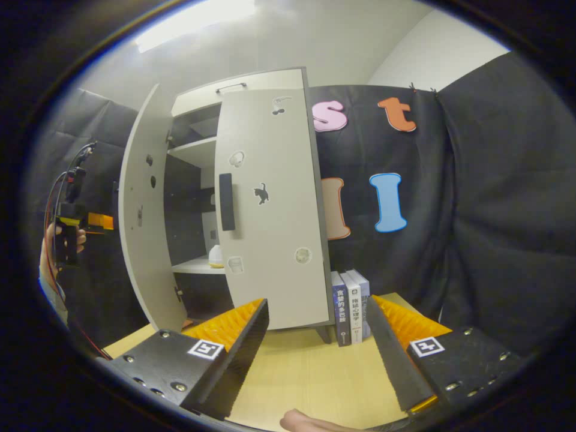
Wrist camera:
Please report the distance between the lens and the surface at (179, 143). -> approx. 24.5 inches
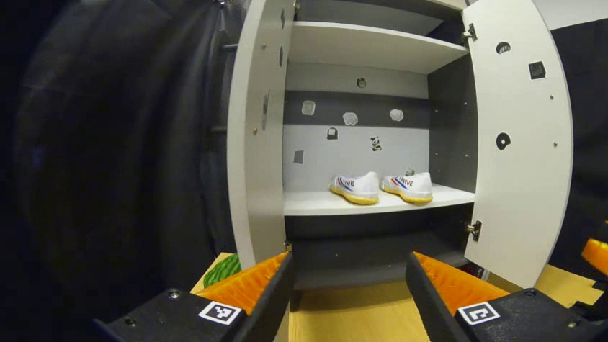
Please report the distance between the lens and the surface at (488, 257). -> approx. 15.3 inches
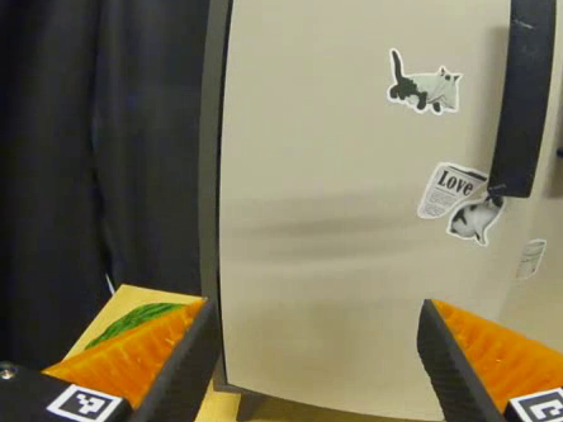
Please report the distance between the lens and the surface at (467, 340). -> approx. 4.2 inches
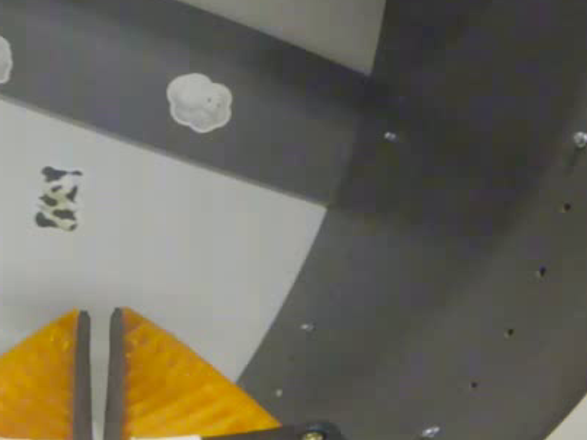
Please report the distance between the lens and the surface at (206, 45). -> approx. 12.3 inches
